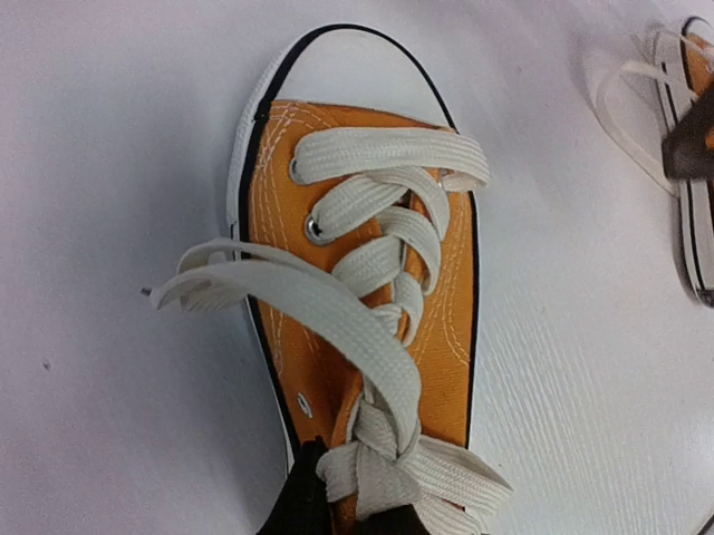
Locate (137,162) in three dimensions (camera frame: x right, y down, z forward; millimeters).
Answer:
(-92, -43, 146)

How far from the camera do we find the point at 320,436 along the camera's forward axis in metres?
0.09

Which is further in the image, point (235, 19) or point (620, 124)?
point (620, 124)

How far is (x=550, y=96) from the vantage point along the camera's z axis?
0.583 feet

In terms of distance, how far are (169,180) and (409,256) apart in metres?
0.11

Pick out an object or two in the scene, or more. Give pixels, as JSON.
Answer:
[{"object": "crossed laces", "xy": [385, 451]}]

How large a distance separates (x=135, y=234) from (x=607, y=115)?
26.2 centimetres

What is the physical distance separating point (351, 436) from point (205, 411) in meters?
0.08

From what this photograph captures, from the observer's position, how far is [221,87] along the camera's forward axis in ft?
0.51

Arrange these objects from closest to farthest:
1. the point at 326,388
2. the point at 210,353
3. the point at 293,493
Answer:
the point at 293,493 < the point at 326,388 < the point at 210,353

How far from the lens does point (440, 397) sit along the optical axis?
0.11m

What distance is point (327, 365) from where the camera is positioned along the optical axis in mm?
90

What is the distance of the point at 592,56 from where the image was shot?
0.19 meters

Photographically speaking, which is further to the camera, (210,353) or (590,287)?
(590,287)

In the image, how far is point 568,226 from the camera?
0.547 ft

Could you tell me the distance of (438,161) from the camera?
108 mm

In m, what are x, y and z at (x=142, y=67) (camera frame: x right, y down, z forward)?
(-0.102, -0.096, 0.153)

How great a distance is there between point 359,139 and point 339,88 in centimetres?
7.5
